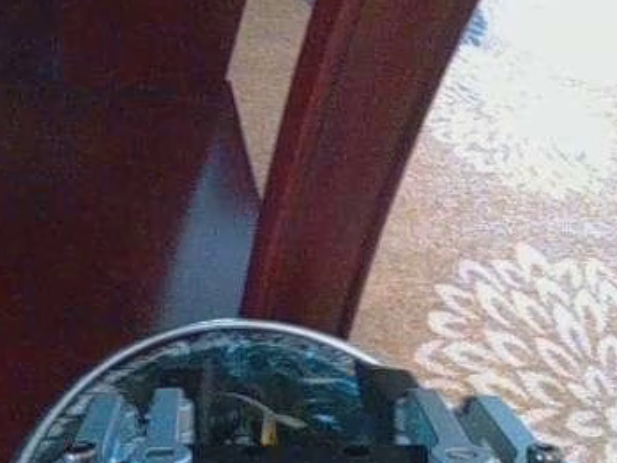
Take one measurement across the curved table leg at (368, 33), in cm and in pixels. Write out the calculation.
True size: about 7.0 cm
Endpoints: (315, 9), (447, 69)
Apparent size = sqrt((447 - 315)^2 + (69 - 9)^2) = 145 px
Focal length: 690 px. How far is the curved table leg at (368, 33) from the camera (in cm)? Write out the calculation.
Distance from the camera = focal length * true size / apparent size = 690 * 7.0 / 145 = 33.3 cm
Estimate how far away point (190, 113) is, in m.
0.737
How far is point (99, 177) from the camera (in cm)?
64.4
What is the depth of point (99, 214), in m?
0.616
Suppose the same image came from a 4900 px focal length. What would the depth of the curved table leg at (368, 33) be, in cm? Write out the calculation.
Distance from the camera = focal length * true size / apparent size = 4900 * 7.0 / 145 = 236.6 cm
